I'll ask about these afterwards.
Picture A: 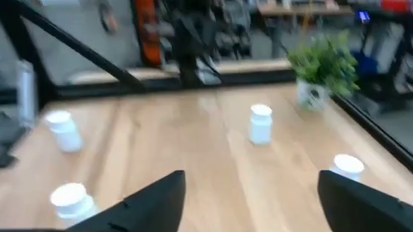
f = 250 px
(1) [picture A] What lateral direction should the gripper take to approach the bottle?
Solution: left
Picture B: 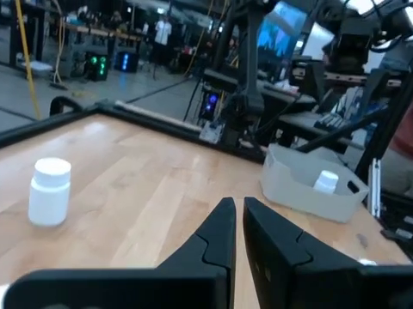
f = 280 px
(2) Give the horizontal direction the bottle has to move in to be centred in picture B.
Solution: right
